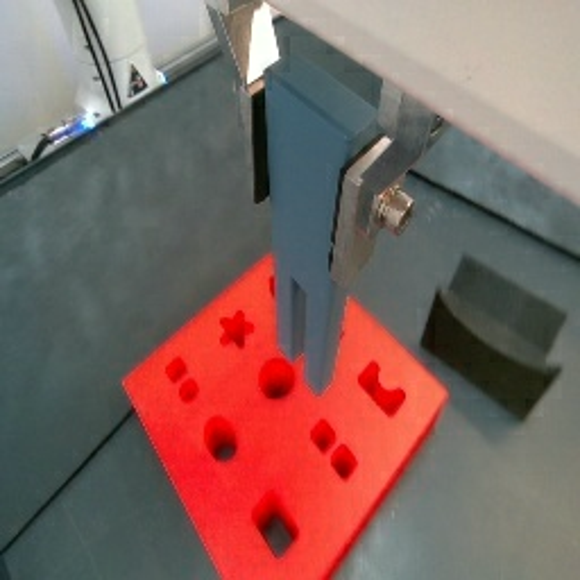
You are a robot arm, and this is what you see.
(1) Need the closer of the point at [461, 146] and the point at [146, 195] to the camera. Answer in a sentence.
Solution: Checking the point at [461, 146] against the point at [146, 195], the one with less depth is the point at [146, 195].
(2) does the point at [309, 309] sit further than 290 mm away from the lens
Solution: no
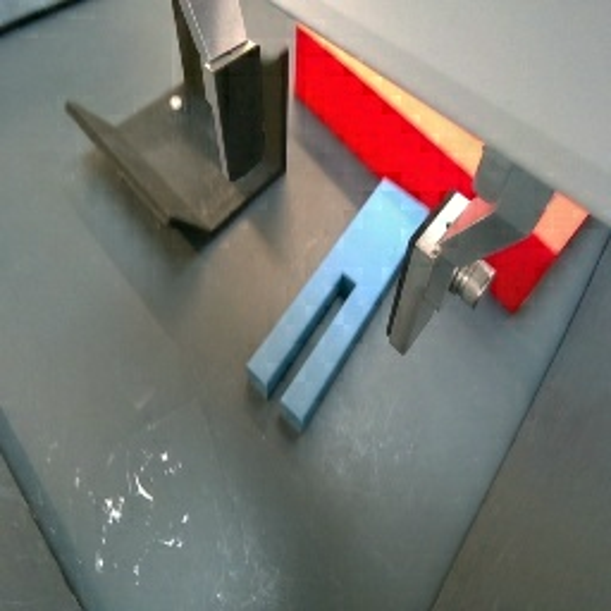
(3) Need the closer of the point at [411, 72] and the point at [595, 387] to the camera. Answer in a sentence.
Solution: Checking the point at [411, 72] against the point at [595, 387], the one with less depth is the point at [411, 72].
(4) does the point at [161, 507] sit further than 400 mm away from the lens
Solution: no
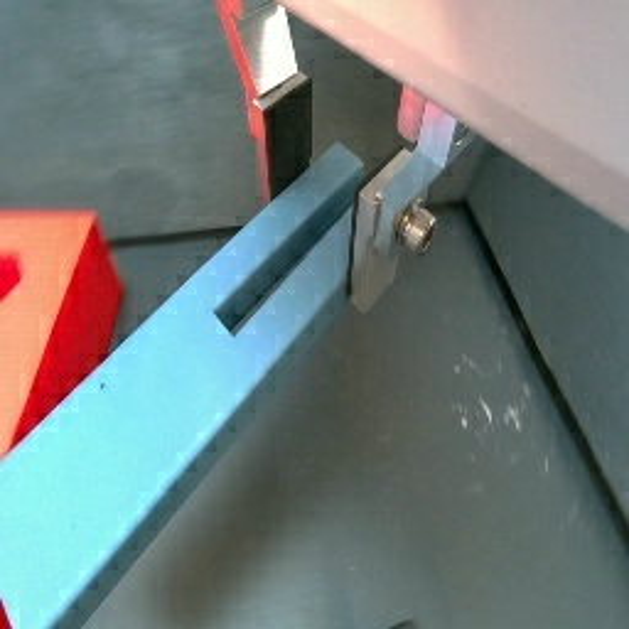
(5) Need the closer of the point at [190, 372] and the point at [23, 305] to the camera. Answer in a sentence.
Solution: Checking the point at [190, 372] against the point at [23, 305], the one with less depth is the point at [190, 372].
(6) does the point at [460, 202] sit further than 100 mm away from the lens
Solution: yes
